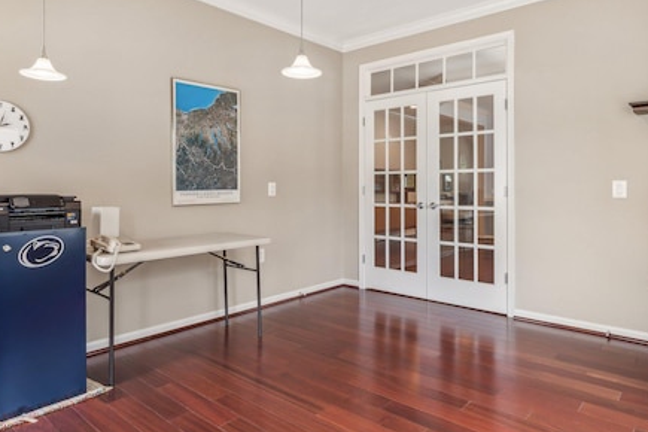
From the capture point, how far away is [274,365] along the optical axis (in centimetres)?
283

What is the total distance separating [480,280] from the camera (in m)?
3.91

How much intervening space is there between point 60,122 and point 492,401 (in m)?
3.00

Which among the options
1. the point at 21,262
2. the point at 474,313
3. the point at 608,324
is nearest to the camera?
the point at 21,262

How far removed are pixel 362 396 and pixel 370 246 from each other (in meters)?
2.39

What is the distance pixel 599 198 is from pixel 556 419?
182 cm

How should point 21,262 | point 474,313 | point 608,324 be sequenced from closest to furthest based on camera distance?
point 21,262 → point 608,324 → point 474,313

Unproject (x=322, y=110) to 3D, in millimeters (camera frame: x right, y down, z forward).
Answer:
(-10, -1106, 4601)

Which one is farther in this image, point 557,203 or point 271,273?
point 271,273

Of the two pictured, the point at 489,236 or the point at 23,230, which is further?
the point at 489,236

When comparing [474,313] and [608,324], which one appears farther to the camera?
[474,313]

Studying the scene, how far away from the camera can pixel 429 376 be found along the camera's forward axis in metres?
2.65

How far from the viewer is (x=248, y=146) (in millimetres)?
3886

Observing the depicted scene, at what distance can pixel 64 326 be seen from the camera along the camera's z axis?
7.75 ft

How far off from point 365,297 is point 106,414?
8.70ft

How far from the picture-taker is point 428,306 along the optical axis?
4121 millimetres

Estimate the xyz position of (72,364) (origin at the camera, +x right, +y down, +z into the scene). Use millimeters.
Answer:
(-1313, 770, 2404)

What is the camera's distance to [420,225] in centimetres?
427

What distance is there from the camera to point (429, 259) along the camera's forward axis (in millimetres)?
4240

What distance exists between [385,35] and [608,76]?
6.82 feet

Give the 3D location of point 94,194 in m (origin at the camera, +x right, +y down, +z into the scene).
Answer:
(-1.52, -0.15, 2.98)

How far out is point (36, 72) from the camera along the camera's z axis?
218 cm

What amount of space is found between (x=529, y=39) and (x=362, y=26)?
155cm
